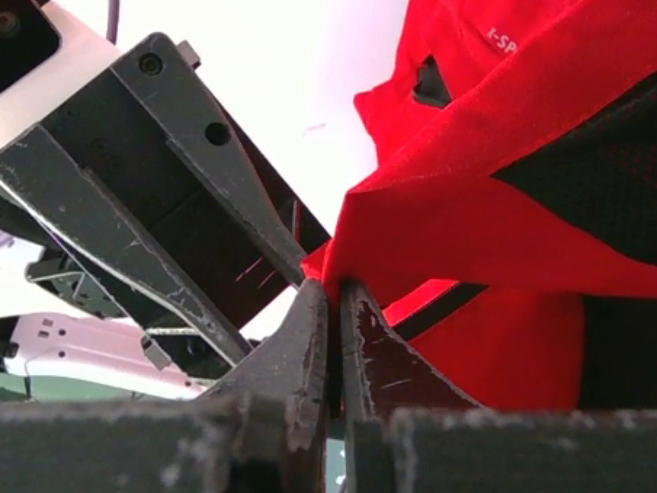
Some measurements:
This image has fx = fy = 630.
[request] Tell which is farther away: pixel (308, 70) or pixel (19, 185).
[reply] pixel (308, 70)
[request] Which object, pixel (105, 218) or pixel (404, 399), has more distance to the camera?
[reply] pixel (105, 218)
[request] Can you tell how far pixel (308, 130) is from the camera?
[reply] 792 mm
